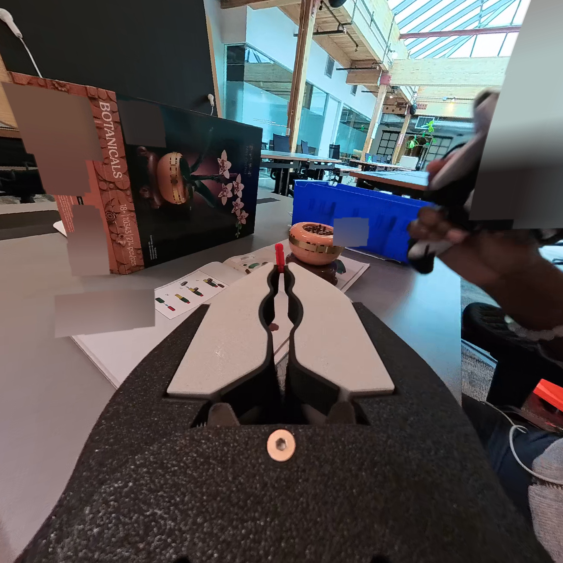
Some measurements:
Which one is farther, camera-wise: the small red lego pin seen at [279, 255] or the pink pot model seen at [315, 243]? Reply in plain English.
The pink pot model is the farther one.
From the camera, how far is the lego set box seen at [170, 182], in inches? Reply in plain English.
It's about 11.9 inches away.
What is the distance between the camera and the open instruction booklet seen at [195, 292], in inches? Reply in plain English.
11.3 inches from the camera.
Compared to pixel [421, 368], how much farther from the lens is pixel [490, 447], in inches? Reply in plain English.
That's about 8.1 inches.
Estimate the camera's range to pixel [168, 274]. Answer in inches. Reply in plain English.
Somewhere near 12.3 inches.
